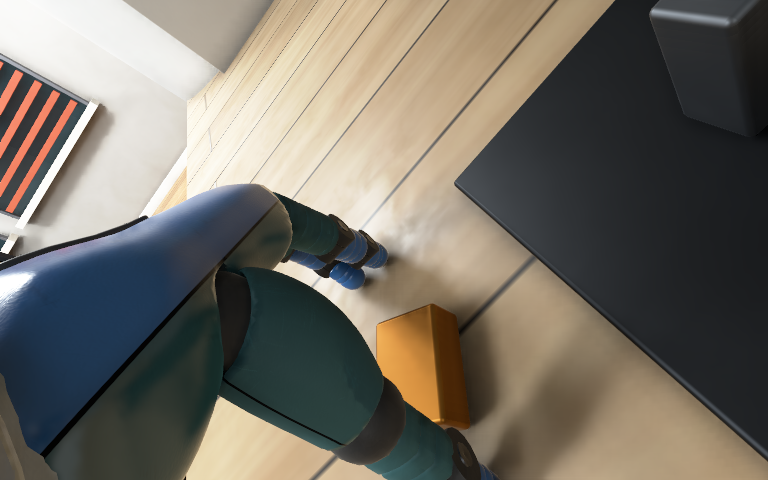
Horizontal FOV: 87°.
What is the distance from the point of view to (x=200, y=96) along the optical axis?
0.827 m

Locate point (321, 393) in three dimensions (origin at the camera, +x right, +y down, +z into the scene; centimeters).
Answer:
(-1.3, 3.3, 8.6)

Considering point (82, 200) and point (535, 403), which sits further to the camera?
point (82, 200)

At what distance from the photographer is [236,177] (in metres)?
0.451

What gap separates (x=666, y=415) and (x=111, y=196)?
4.854 m

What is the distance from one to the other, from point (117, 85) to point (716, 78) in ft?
14.537

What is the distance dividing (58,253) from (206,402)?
0.035 metres

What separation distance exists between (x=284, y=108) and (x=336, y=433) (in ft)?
1.322

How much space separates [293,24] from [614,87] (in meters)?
0.514

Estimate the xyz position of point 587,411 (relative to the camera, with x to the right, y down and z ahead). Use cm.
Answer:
(6.2, 5.3, 12.4)

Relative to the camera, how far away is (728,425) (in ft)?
0.312

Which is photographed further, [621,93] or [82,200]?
[82,200]

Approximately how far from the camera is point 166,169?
13.446 feet

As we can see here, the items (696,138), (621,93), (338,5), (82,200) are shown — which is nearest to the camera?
(696,138)

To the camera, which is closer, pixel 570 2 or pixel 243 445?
pixel 570 2

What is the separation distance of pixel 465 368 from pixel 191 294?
0.117m

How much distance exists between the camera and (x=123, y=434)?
0.054 meters

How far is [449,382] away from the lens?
5.77 inches

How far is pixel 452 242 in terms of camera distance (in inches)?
7.50

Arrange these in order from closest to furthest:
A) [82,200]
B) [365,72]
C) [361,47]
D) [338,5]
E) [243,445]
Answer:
[243,445] < [365,72] < [361,47] < [338,5] < [82,200]

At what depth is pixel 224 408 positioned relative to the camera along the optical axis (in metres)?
0.268

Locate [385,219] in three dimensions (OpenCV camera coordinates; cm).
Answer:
(0.1, -1.2, 23.3)

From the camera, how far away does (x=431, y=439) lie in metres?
0.109
